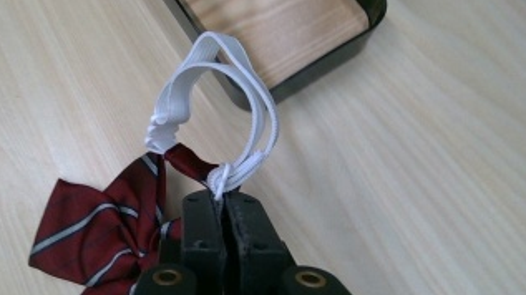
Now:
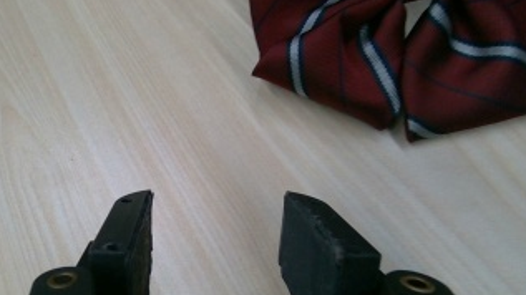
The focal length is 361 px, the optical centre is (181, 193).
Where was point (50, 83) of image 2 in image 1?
[32, 125]
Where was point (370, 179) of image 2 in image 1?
[286, 231]
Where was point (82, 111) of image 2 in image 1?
[61, 154]
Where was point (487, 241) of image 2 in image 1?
[357, 281]
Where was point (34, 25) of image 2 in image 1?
[15, 66]
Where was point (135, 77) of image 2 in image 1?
[107, 127]
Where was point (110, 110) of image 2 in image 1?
[86, 155]
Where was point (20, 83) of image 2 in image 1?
[4, 121]
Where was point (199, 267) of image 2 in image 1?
hidden
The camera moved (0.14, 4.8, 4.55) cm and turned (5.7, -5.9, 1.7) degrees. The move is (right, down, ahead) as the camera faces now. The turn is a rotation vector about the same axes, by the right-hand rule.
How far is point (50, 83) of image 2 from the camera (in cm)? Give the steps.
Match in image 1: (32, 125)
Lens distortion: small
Corrected for the turn = (32, 125) rotated by (-5.7, 5.9, -1.7) degrees = (74, 167)
Disparity in y = 167 - 83 = 84 px
Pixels from centre = 167 - 193 = -26 px
Depth = (focal length * move down - pixels from centre * move ahead) / disparity = (361 * 4.8 - (-26) * 4.55) / 84 = (1732.8 - (-118.3)) / 84 = 1851.1 / 84 = 22.0 cm
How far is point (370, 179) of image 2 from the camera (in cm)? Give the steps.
Match in image 1: (286, 231)
Lens distortion: small
Corrected for the turn = (286, 231) rotated by (-5.7, 5.9, -1.7) degrees = (331, 266)
Disparity in y = 266 - 179 = 87 px
Pixels from centre = 266 - 193 = 73 px
Depth = (focal length * move down - pixels from centre * move ahead) / disparity = (361 * 4.8 - 73 * 4.55) / 87 = (1732.8 - 332.15) / 87 = 1400.65 / 87 = 16.1 cm
